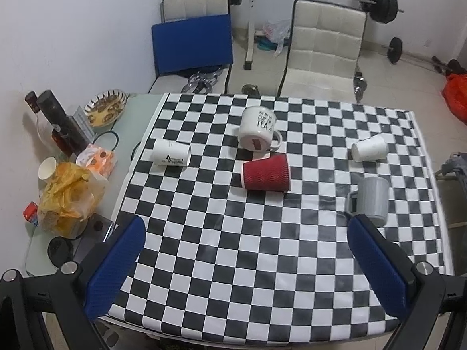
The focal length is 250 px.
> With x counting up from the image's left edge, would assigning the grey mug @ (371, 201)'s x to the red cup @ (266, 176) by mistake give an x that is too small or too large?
Too large.
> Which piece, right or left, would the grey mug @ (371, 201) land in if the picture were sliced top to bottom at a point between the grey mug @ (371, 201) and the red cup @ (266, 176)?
Right.
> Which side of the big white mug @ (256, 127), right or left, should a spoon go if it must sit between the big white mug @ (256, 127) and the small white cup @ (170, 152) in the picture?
Left.
